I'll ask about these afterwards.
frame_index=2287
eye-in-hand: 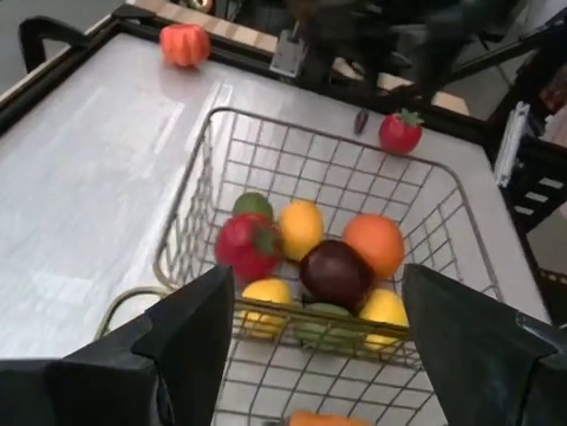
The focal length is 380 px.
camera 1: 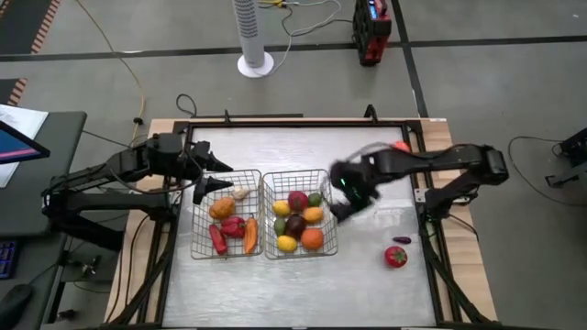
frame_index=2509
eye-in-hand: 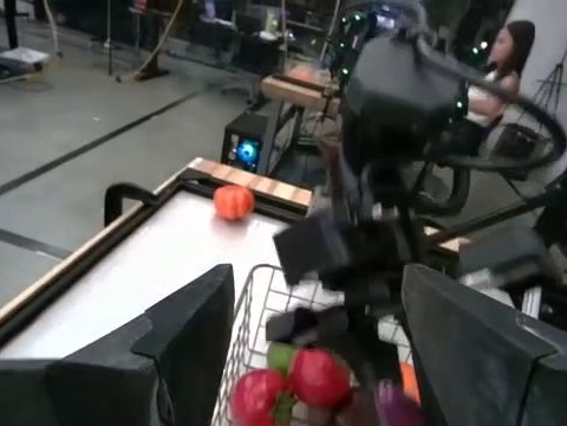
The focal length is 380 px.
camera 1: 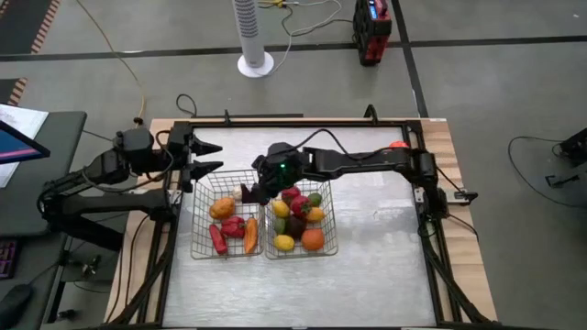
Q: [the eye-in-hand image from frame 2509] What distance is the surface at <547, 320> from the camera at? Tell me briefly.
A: Roughly 30.6 inches.
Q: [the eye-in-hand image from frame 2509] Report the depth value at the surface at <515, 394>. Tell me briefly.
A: The surface at <515, 394> sits about 2.4 inches away.
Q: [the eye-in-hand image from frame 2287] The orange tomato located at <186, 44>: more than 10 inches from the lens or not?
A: yes
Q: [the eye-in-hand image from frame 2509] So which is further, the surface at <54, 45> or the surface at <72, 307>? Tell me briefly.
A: The surface at <54, 45> lies farther out.
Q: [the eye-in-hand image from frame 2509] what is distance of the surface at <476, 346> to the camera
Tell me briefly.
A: Depth: 2.8 inches.
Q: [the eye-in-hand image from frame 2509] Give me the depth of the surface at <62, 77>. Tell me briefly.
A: 157.8 inches or so.
